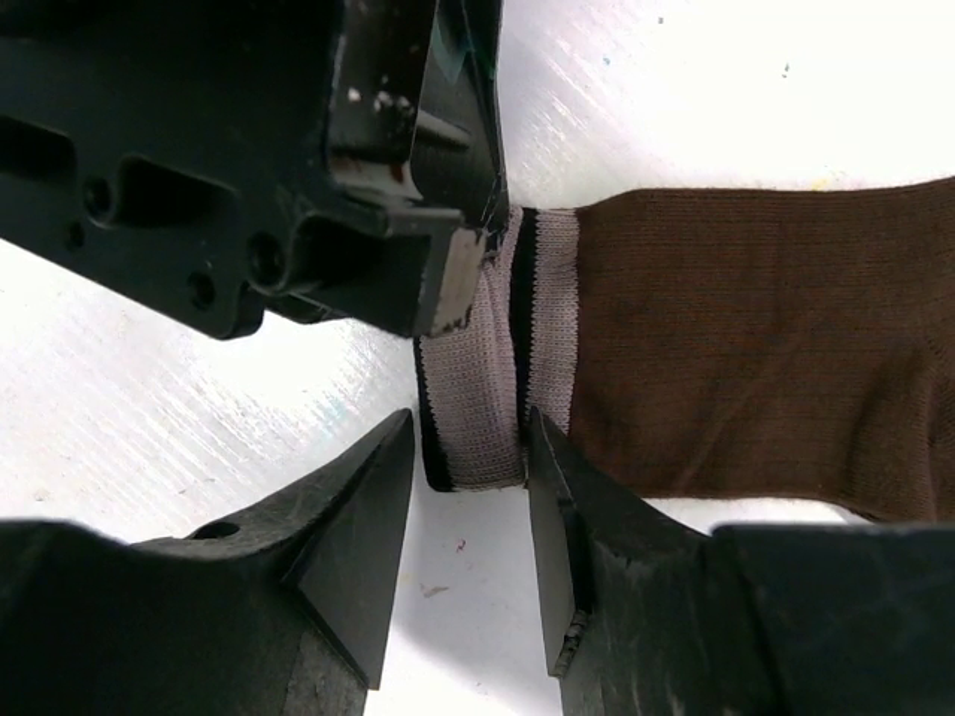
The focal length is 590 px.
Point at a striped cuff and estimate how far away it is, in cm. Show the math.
Location: (509, 364)
Opposite edges: (494, 487), (497, 255)
Apparent size = √((497 - 494)² + (487 - 255)²) = 232 px
Physical size ≈ 5.7 cm
Distance = focal length × physical size / apparent size = 590 × 5.7 / 232 = 14.5 cm
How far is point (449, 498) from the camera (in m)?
0.159
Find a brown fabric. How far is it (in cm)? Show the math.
Location: (767, 331)
Opposite edges: (762, 191), (762, 495)
Apparent size = 495 - 191 = 304 px
Physical size ≈ 7.9 cm
Distance = focal length × physical size / apparent size = 590 × 7.9 / 304 = 15.3 cm
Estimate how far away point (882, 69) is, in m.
0.152
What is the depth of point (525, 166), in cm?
15.3
